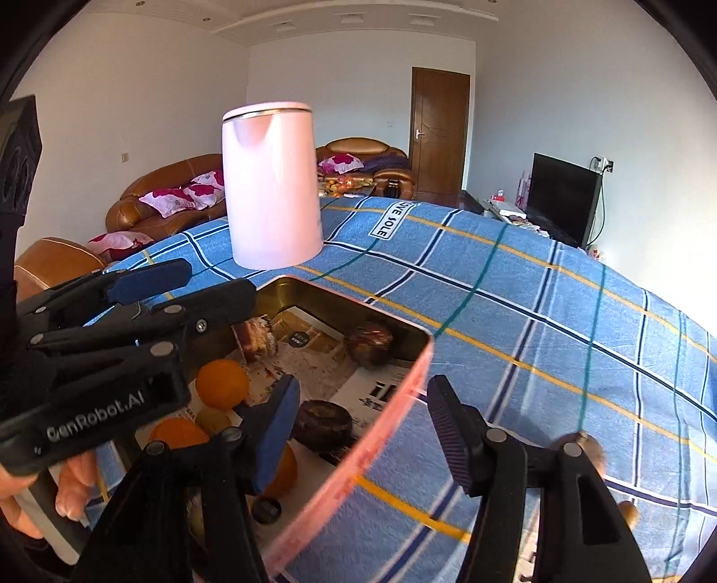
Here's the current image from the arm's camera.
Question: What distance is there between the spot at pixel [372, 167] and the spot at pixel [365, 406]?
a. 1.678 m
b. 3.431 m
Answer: b

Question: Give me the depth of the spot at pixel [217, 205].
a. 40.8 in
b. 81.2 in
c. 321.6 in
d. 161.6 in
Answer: b

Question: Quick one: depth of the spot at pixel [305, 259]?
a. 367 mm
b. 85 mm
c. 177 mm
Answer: a

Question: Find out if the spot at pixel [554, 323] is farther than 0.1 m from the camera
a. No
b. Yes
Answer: b

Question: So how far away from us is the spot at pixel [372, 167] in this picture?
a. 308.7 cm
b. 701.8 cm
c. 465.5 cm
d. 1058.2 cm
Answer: a

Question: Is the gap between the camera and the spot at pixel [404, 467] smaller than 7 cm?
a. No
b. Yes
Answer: a

